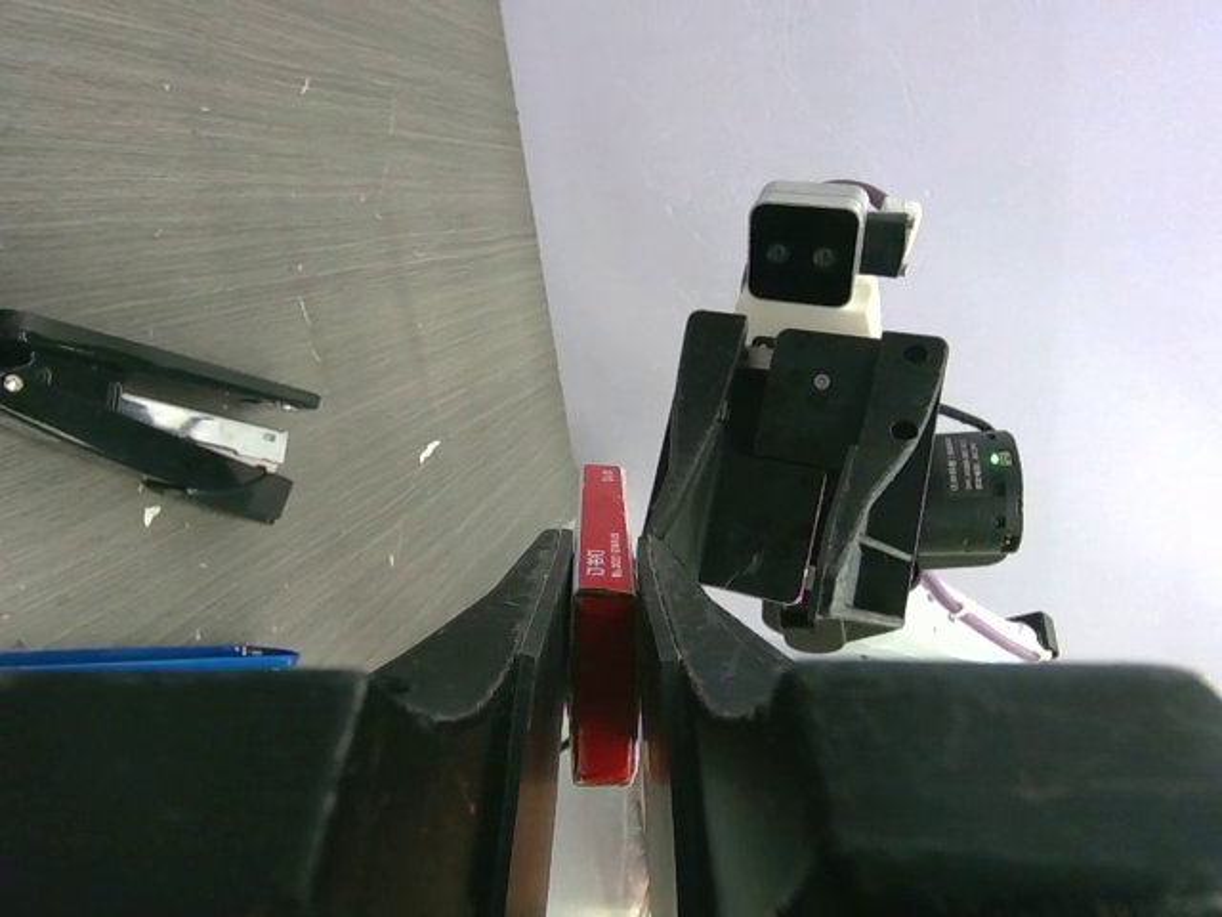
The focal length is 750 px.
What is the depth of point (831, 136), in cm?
71.2
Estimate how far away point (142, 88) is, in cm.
33.9
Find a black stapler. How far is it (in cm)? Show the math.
Pixel: (69, 377)
Endpoints: (127, 467), (162, 349)
Apparent size = √((162 - 127)² + (467 - 349)²) = 123 px
Physical size ≈ 4.9 cm
Distance = focal length × physical size / apparent size = 750 × 4.9 / 123 = 29.9 cm
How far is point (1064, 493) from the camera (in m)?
0.778
